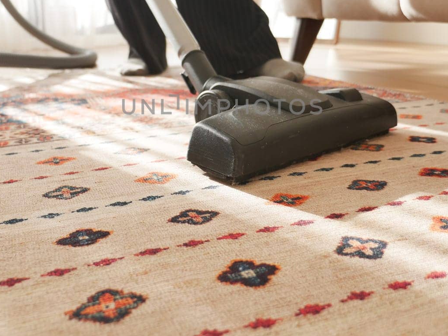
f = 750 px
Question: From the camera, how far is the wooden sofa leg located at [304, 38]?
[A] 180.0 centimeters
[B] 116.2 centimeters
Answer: A

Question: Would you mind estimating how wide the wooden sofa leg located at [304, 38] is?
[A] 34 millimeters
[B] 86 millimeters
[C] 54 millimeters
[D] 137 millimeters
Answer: C

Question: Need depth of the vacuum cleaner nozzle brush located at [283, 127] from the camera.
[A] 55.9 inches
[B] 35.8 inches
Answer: B

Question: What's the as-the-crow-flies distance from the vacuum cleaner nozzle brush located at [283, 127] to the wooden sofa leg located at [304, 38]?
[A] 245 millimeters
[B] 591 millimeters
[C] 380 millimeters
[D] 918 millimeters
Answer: D

